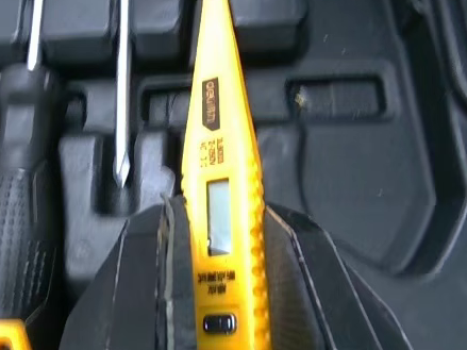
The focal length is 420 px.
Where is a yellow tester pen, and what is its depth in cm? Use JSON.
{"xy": [222, 168], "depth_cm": 9.9}
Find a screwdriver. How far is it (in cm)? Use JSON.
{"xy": [10, 251], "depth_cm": 11.6}
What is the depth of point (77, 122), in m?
0.135
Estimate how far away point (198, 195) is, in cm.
10.0
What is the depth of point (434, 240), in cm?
11.5
